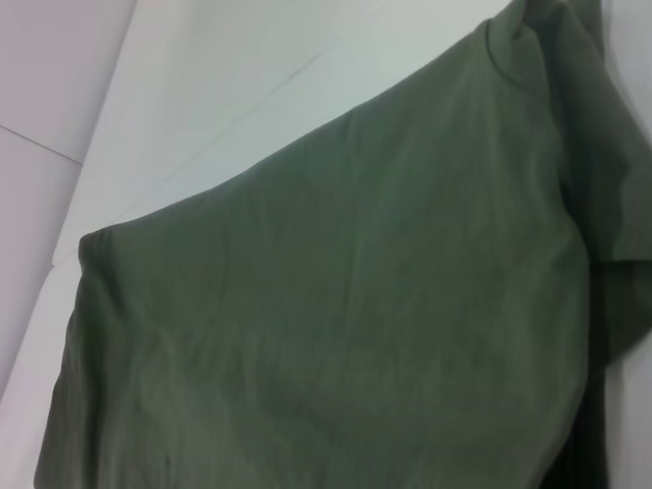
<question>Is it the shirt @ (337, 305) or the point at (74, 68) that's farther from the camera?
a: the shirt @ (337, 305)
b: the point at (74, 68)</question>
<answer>b: the point at (74, 68)</answer>
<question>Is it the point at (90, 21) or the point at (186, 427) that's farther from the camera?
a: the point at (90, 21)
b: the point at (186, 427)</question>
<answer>a: the point at (90, 21)</answer>
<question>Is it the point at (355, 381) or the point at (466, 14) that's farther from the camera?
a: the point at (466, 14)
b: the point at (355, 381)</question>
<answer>a: the point at (466, 14)</answer>
